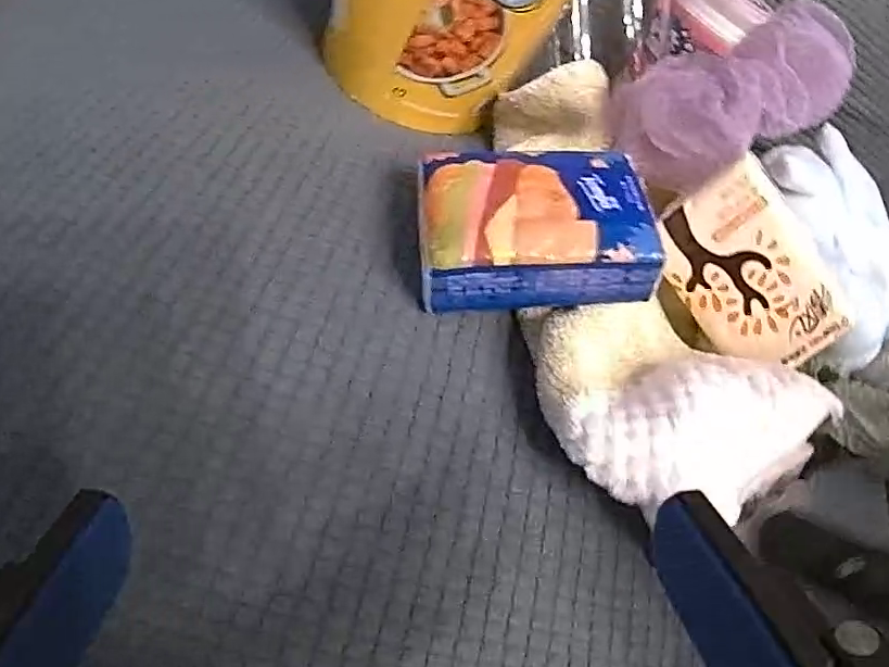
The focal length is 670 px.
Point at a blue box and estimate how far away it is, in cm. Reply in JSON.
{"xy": [528, 233], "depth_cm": 19.1}
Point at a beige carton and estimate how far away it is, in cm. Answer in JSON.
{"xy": [745, 276], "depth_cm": 20.7}
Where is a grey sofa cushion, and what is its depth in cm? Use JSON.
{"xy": [180, 363], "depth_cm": 16.6}
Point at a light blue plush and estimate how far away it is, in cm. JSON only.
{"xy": [853, 233], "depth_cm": 21.0}
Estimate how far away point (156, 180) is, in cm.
20.0
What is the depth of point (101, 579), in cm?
9.3
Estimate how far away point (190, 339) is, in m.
0.171
